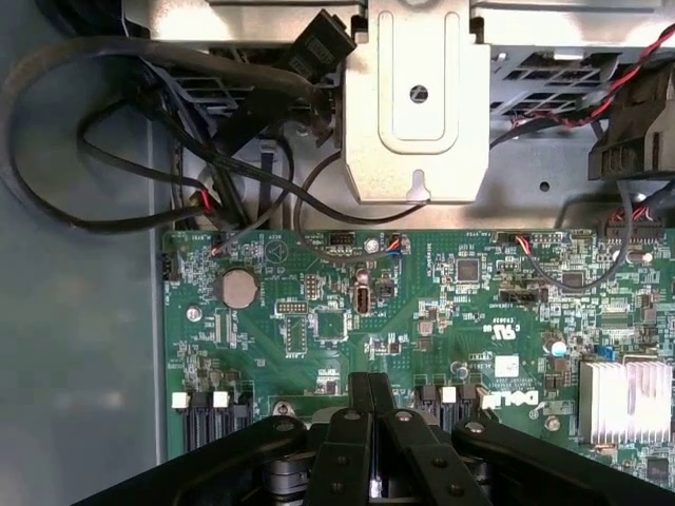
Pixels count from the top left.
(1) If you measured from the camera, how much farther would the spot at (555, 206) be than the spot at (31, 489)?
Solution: ~113 mm
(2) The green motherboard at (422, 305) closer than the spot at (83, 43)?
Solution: no
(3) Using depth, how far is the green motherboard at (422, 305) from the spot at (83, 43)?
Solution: ~182 mm
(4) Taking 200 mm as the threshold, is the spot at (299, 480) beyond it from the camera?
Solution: no
